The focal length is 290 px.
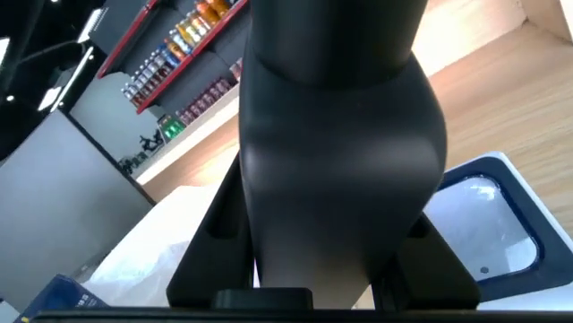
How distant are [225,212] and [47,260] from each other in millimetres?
916

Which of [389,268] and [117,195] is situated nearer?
[389,268]

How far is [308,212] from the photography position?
2.32 inches

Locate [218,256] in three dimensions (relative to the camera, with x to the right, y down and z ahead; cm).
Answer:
(-1.7, 2.5, 7.5)

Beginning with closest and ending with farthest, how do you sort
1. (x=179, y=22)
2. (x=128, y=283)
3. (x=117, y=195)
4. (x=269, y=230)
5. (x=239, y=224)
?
(x=269, y=230)
(x=239, y=224)
(x=128, y=283)
(x=117, y=195)
(x=179, y=22)

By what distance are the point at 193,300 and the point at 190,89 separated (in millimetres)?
2748

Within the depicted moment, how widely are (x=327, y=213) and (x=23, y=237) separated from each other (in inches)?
37.36

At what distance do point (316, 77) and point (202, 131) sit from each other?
0.46m

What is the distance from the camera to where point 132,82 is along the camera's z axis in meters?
2.57

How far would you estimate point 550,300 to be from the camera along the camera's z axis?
0.15 meters

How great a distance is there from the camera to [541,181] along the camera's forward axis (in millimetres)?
245

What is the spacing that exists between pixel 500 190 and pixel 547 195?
8.0 cm

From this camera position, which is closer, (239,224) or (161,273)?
(239,224)

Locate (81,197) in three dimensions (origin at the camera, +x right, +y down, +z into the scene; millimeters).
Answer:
(-476, 92, 678)

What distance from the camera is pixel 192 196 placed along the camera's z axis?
36.7 cm

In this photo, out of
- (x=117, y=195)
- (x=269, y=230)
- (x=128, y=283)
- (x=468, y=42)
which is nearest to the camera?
(x=269, y=230)

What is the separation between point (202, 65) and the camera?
2457 millimetres

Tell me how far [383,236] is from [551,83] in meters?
0.37

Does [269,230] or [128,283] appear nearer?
[269,230]

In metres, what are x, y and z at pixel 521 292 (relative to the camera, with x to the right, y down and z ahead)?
(0.122, 0.070, 0.151)

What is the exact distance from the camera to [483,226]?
0.615ft

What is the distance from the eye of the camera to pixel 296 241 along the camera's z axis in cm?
6.8

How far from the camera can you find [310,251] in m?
0.07
